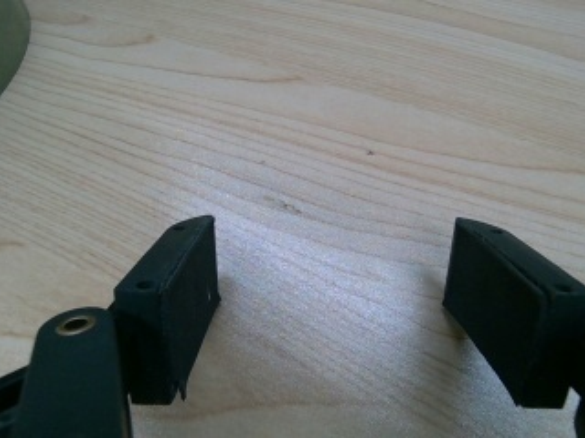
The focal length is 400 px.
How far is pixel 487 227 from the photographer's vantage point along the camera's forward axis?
0.086m

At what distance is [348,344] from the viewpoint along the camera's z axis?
0.336 ft

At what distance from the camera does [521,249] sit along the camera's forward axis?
0.076m

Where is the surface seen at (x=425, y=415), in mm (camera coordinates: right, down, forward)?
(32, 47, 94)

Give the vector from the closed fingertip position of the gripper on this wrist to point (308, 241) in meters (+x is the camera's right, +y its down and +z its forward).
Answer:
(-0.006, 0.000, 0.005)

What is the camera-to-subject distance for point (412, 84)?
150 millimetres

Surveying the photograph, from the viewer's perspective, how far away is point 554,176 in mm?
128

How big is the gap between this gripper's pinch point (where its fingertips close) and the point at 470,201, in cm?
4.8

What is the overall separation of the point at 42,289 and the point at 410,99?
13.5 centimetres

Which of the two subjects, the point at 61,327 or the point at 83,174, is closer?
the point at 61,327

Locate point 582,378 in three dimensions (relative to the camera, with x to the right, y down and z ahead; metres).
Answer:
(0.048, 0.026, 0.064)

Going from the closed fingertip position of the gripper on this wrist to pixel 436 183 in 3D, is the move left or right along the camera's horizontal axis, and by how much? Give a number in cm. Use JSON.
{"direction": "right", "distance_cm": 3.5}

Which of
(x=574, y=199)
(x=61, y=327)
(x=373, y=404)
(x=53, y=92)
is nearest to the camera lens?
(x=61, y=327)

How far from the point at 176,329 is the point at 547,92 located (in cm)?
15.6

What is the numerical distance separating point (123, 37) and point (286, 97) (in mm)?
78

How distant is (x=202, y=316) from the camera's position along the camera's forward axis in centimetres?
8.2

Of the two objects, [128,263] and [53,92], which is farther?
[53,92]

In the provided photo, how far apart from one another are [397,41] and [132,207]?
12.3 centimetres

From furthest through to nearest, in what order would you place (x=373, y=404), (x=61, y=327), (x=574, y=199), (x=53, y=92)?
(x=53, y=92) > (x=574, y=199) > (x=373, y=404) > (x=61, y=327)

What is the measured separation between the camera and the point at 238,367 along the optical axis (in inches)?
3.93

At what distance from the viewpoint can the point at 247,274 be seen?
0.369ft

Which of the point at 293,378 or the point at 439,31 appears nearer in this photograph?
the point at 293,378

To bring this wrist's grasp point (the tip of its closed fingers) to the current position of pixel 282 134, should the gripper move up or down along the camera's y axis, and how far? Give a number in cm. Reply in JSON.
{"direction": "up", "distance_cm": 3.6}

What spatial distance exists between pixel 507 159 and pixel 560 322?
0.083 meters

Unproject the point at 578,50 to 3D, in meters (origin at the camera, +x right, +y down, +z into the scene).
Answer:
(0.117, -0.069, 0.160)

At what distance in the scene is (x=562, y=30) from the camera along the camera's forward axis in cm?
16.7

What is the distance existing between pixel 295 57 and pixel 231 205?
7.3cm
